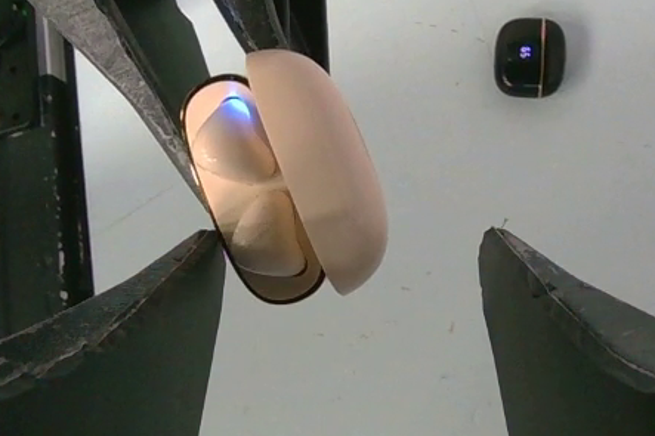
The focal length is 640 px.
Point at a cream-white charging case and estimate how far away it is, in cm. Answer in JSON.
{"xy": [278, 151], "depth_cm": 12.3}
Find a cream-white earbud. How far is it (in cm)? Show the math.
Location: (231, 147)
Edge pixels: (216, 109), (243, 182)
Size in pixels = √((243 − 216)² + (182 − 109)²) = 78 px
Actual size ≈ 1.7 cm
Distance = focal length × actual size ÷ size in pixels = 640 × 1.7 ÷ 78 = 13.9 cm
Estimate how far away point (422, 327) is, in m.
0.403
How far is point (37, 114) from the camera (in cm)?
49.0
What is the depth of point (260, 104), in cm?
12.6
